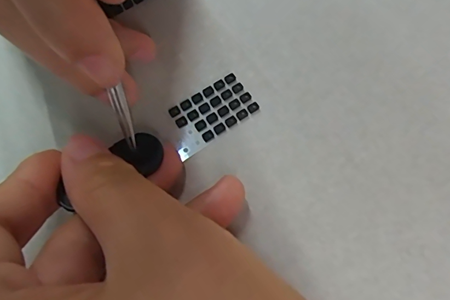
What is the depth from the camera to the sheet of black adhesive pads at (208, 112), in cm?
13.2
